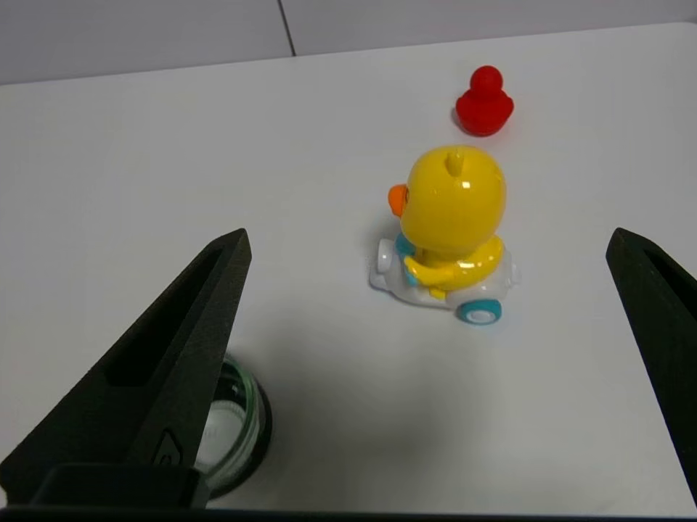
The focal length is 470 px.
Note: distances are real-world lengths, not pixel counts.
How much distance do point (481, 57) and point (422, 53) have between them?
5.7cm

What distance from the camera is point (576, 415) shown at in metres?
0.257

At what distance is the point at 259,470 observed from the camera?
0.270m

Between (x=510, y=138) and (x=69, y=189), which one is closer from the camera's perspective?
(x=510, y=138)

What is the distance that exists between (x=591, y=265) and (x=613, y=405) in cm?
9.5

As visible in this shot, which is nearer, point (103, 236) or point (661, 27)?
point (103, 236)

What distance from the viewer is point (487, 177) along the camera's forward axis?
0.684 ft

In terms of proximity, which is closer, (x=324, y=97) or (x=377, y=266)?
(x=377, y=266)

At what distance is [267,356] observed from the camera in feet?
1.012

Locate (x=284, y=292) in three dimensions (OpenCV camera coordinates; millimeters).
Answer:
(-43, 22, 333)

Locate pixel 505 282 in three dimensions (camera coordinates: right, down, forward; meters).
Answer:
(0.093, 0.013, 0.272)

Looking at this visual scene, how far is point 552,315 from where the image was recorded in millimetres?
292

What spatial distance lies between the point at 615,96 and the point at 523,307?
0.751ft

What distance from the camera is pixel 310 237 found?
0.355m

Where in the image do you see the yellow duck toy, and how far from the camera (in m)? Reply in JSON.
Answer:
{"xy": [451, 232], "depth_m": 0.223}

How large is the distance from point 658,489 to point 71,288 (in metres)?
0.400

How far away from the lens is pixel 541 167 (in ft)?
1.179

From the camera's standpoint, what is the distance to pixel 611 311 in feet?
0.942
